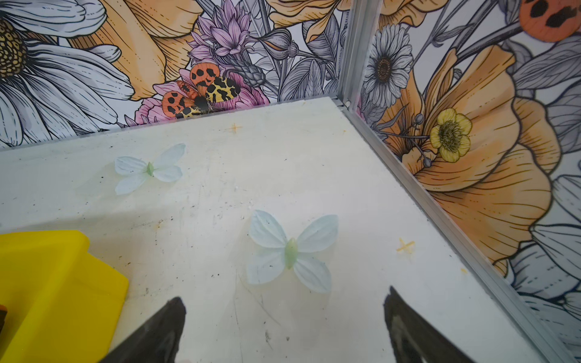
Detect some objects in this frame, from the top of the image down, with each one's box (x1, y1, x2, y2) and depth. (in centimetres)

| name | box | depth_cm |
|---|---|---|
| pale blue butterfly | [115, 143, 185, 195] | 30.7 |
| pale blue butterfly | [247, 210, 338, 293] | 22.1 |

